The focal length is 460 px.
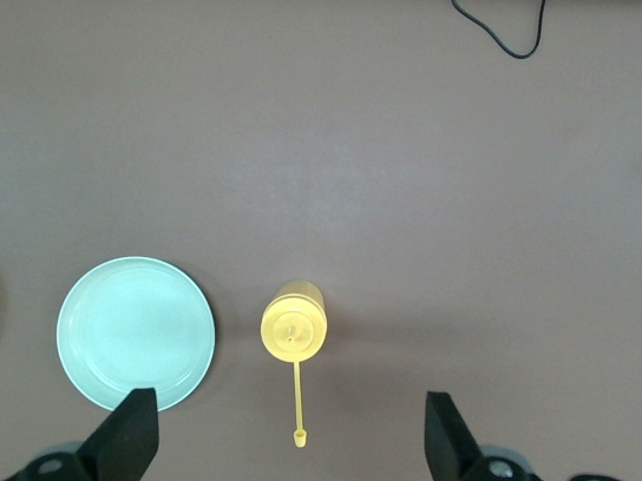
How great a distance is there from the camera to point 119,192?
59.5 centimetres

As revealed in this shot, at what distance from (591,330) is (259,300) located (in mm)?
435

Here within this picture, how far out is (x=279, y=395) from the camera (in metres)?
0.593

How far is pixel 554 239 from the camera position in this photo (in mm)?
588

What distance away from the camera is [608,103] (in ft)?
1.925

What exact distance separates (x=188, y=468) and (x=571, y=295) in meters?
0.549

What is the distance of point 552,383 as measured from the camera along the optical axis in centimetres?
58.9

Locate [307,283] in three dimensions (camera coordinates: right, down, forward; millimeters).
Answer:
(-17, 54, 573)

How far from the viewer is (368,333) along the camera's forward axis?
59.1 cm

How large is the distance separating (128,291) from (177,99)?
257 mm

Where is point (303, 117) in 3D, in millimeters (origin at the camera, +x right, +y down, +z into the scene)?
(-22, -160, 592)

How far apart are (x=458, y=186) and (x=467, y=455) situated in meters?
0.512

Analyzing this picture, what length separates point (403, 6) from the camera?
590 millimetres

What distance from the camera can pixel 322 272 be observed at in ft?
1.942

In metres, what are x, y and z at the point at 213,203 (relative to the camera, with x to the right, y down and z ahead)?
(-0.140, -0.048, 0.593)

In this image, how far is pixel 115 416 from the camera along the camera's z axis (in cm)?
13.0

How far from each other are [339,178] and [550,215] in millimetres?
279

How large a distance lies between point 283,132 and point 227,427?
390mm
